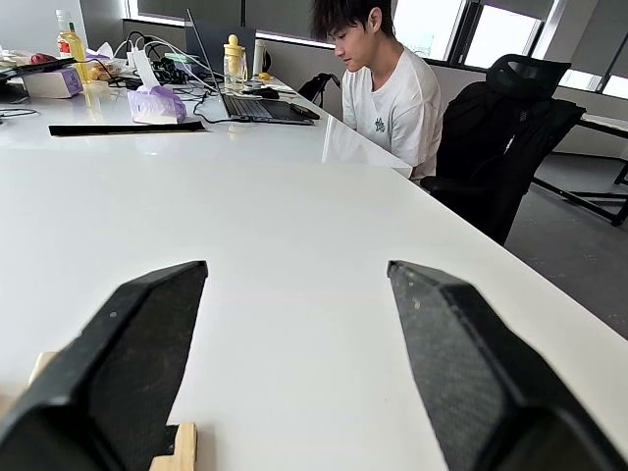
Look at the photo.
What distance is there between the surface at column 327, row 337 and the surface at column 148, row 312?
6.1 inches

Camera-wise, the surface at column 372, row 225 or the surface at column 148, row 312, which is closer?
the surface at column 148, row 312

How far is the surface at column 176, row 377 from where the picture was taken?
3.1 inches

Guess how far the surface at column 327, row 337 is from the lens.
8.1 inches

